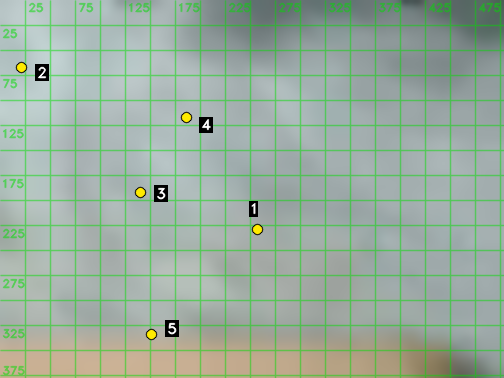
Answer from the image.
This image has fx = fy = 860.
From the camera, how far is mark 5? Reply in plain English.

From the lens, mark 5 is about 15.6 centimeters away.

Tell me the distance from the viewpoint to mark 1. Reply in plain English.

Mark 1 has a depth from the camera of 14.9 centimeters.

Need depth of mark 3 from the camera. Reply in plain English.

Mark 3 is at a depth of 15.0 centimeters.

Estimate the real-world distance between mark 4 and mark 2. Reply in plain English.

Measured point to point, mark 4 and mark 2 are 2.8 centimeters apart.

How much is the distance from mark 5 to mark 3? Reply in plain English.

The vector from mark 5 to mark 3 has a length of 2.6 centimeters.

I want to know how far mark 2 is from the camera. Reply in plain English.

The distance between the lens and mark 2 is 14.6 centimeters.

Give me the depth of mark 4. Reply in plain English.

The distance between the lens and mark 4 is 14.5 centimeters.

